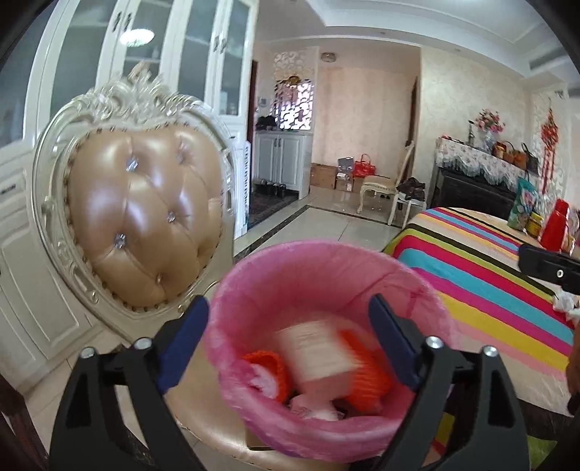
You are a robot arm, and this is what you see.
depth at the spot at x=249, y=173: 2.06 metres
Euclidean distance the spot at x=393, y=356 to the spot at x=249, y=173: 2.14 metres
the spot at x=428, y=249 range from camera: 0.38 metres
closest between the spot at x=370, y=162 and the spot at x=393, y=356: the spot at x=393, y=356
